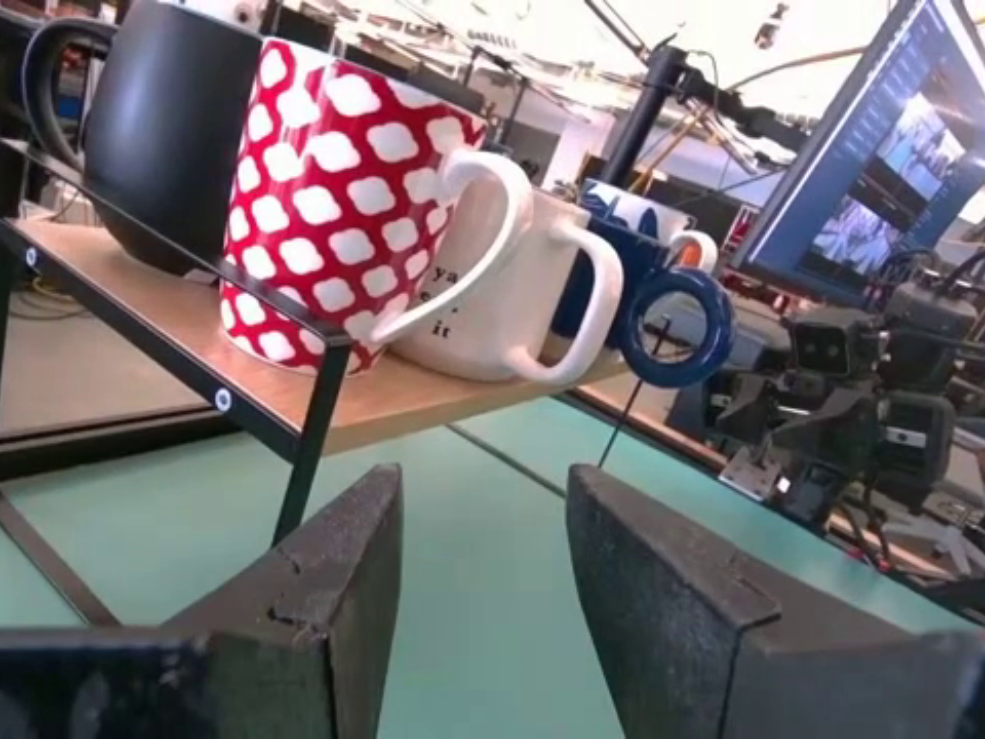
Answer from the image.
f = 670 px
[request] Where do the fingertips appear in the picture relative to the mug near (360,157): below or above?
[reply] below
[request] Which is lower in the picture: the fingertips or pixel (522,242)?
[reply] the fingertips
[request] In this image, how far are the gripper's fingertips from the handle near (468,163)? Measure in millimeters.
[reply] 142
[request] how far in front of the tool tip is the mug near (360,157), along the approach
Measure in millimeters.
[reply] 123
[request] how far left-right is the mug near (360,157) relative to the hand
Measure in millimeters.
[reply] 31 to the left
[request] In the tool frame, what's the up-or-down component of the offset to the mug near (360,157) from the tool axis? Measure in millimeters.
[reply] 49 up
